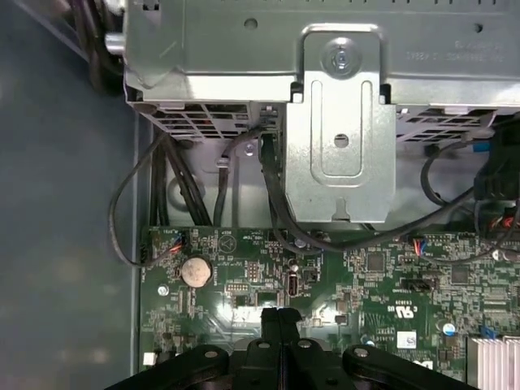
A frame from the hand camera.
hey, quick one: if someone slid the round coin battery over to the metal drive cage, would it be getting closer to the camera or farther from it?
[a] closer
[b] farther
a
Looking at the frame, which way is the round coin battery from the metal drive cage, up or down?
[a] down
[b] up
a
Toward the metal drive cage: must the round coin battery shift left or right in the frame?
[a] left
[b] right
b
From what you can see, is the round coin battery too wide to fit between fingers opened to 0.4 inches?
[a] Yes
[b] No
a
